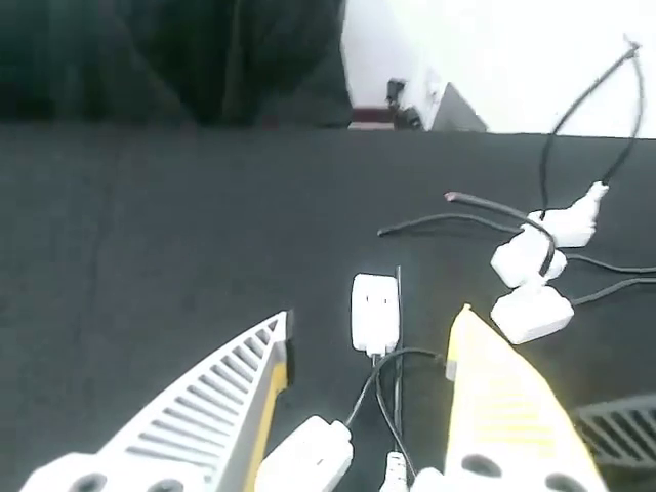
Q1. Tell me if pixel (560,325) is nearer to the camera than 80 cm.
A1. Yes.

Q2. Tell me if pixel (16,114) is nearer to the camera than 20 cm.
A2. No.

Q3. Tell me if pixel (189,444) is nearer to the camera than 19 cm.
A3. Yes.

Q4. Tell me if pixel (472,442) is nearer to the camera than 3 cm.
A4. No.

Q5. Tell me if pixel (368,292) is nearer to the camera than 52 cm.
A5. Yes.

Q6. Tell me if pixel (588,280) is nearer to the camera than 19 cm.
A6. No.

